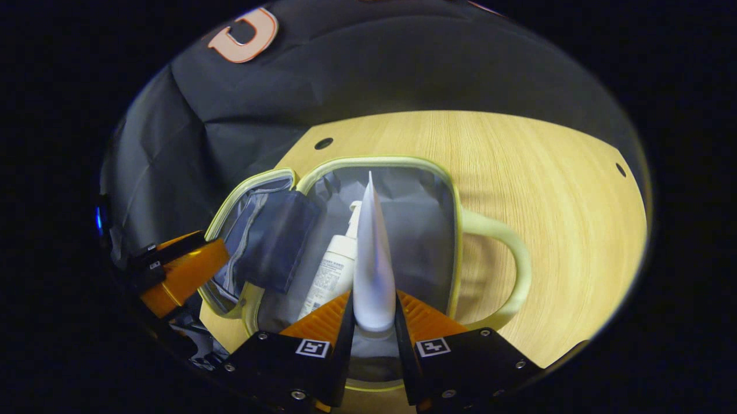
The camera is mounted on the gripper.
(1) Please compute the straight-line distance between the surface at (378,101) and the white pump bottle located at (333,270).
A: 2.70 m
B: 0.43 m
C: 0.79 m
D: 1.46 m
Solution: B
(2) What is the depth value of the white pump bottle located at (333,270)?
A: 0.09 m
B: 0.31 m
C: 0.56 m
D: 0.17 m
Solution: D
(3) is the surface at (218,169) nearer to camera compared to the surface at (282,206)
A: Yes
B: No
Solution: B
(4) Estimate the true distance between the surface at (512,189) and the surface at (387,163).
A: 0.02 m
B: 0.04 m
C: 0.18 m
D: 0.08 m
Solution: C
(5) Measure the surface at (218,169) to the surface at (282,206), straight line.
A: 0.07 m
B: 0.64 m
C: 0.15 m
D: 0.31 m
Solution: B
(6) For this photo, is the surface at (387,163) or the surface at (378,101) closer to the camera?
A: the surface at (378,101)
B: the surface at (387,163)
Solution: B
